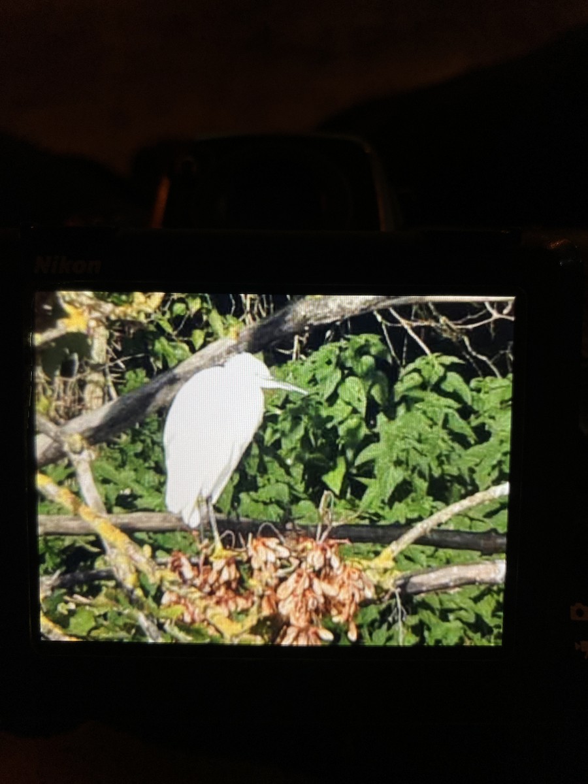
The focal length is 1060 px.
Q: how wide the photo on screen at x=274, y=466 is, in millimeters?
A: 65 mm
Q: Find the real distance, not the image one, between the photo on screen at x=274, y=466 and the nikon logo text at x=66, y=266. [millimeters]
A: 40 mm
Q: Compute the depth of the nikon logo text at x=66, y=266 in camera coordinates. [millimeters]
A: 146 mm
